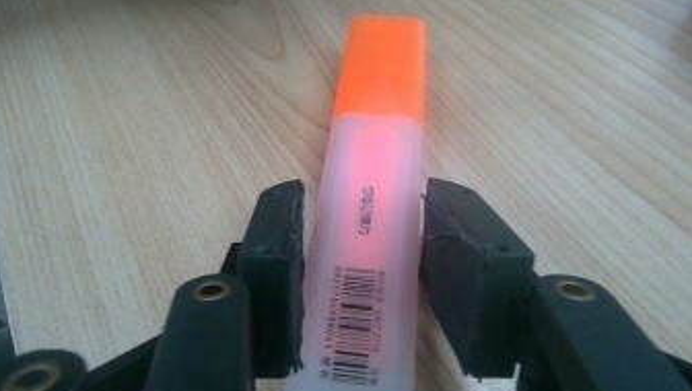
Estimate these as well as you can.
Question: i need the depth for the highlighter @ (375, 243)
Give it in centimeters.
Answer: 9.8 cm

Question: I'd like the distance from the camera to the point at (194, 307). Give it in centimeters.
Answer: 6.2 cm

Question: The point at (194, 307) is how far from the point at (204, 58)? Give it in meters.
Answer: 0.112 m

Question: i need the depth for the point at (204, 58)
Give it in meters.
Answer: 0.152 m

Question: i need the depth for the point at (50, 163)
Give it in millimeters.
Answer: 130 mm

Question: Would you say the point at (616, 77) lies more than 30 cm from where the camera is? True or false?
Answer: false

